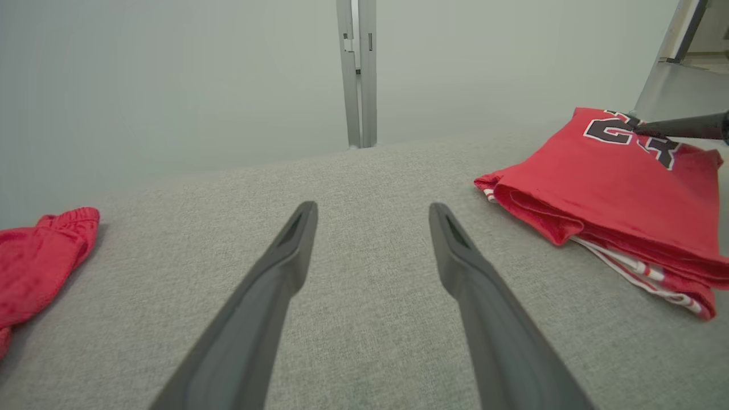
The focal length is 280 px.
Which is at a greater distance from the camera, the point at <121, 213> or the point at <155, 114>?
The point at <155, 114>
Which is at a greater distance from the camera, the point at <640, 326> or the point at <84, 100>?
The point at <84, 100>
Which is at a greater distance from the camera, the point at <85, 253> or the point at <127, 46>?
The point at <127, 46>
